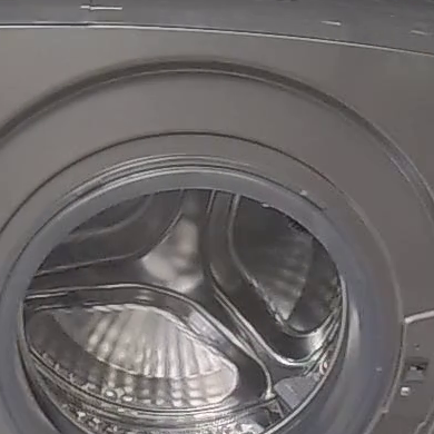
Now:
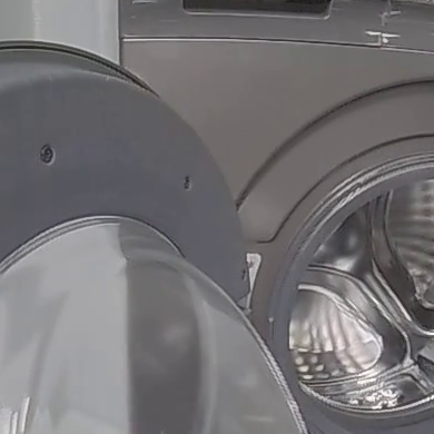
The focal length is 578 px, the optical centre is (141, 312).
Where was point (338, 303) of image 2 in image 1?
[180, 326]
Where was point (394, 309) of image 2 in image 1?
[247, 337]
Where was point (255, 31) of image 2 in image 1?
out of view
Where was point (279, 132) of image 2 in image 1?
out of view
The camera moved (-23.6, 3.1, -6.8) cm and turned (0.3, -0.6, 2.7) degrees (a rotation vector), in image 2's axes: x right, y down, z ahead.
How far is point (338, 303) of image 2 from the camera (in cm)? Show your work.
Match in image 1: (180, 326)
Lens distortion: too large to triangulate
Depth ~ 84.0 cm
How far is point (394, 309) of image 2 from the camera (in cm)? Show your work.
Match in image 1: (247, 337)
Lens distortion: too large to triangulate
Depth ~ 83.5 cm
